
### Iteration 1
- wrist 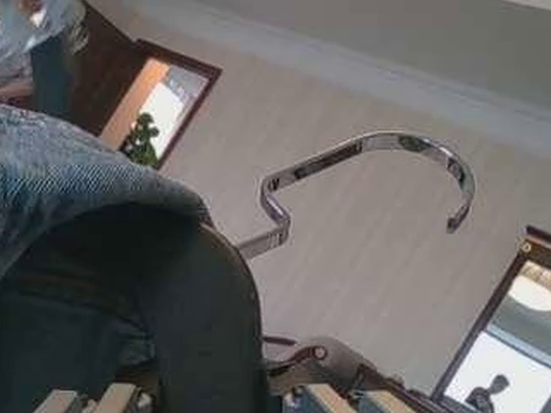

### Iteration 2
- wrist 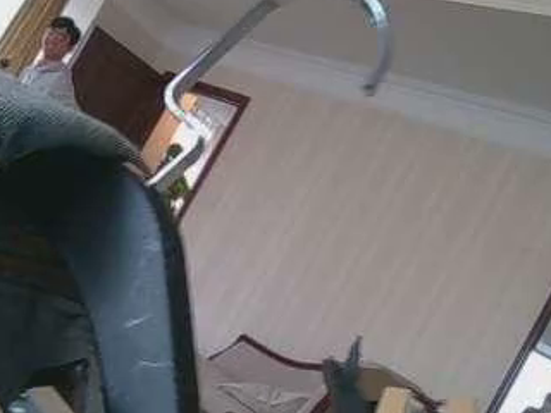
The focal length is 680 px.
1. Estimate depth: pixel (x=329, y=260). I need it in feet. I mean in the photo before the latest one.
13.0ft

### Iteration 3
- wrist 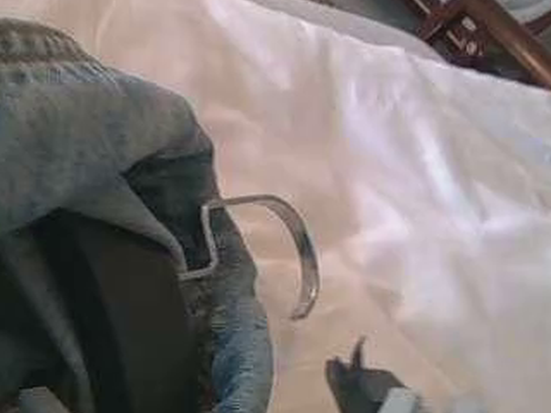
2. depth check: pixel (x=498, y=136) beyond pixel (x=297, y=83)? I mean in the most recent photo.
Yes
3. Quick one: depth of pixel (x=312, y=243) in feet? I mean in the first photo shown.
13.2ft
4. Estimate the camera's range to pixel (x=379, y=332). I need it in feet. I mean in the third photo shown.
1.1ft
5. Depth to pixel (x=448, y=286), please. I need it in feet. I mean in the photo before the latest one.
12.2ft
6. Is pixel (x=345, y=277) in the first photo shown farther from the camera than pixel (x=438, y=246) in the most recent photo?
Yes
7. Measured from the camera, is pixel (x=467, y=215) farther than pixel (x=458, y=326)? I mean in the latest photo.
Yes
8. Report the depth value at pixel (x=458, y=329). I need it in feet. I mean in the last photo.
1.3ft
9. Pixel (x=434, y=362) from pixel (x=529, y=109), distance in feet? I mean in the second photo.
4.7ft
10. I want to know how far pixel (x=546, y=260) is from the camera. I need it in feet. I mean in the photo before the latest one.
11.6ft
